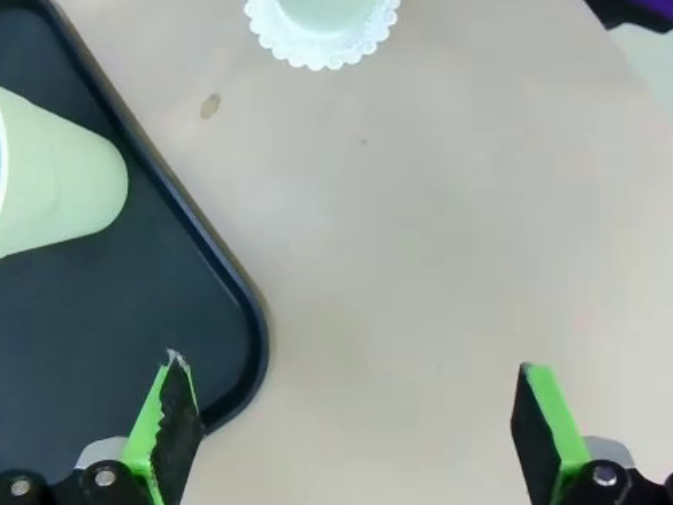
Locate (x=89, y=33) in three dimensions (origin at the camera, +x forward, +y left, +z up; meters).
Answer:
(0.345, 0.165, 0.143)

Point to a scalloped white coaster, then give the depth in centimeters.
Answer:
(317, 52), 34.3 centimeters

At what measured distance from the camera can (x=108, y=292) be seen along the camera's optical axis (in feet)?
1.16

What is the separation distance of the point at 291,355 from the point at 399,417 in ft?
0.26

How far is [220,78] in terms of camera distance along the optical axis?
0.35m

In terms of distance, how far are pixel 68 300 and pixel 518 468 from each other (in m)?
0.32

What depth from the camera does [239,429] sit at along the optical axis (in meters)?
0.36

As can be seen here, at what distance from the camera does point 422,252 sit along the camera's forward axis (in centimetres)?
35.2

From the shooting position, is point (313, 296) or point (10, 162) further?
point (313, 296)

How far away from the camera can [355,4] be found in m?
0.28

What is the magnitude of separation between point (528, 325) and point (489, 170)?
0.10 meters

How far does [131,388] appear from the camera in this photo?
1.162 ft

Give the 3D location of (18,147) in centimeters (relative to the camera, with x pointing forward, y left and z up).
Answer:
(20.4, 12.5, 4.0)

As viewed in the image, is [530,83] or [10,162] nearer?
[10,162]

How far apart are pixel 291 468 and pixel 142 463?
0.28 metres

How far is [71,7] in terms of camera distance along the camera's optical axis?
34.4 centimetres

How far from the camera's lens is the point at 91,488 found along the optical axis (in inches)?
3.54
